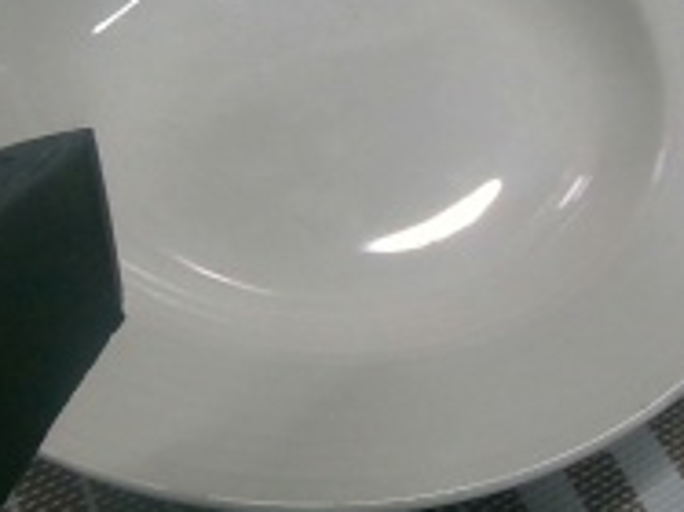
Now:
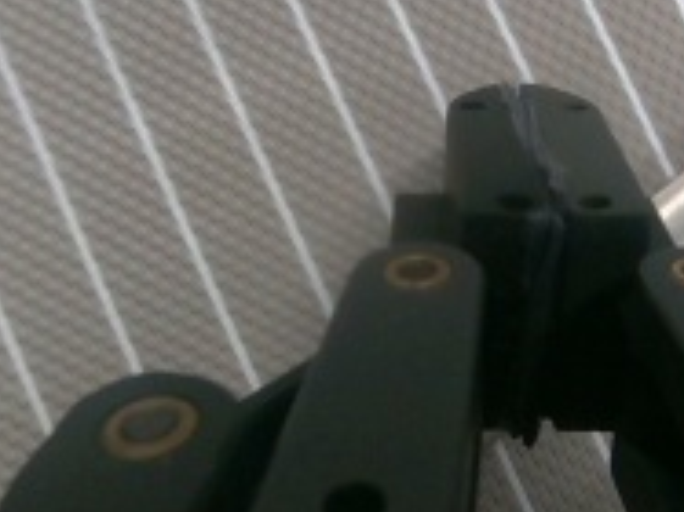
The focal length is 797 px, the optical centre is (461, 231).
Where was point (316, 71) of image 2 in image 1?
out of view
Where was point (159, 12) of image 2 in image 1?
out of view
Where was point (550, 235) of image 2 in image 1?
moved
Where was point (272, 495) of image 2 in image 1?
on the gripper
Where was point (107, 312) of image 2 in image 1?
out of view
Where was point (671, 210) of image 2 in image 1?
out of view
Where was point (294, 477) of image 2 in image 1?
on the gripper
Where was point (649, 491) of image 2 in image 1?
on the gripper
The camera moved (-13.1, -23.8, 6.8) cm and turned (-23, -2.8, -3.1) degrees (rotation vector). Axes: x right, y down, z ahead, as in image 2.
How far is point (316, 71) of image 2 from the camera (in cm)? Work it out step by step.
Same point in image 1: out of view, so can't triangulate
Depth: about 10.7 cm
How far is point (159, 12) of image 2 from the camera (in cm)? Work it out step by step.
Same point in image 1: out of view, so can't triangulate
Depth: about 10.5 cm
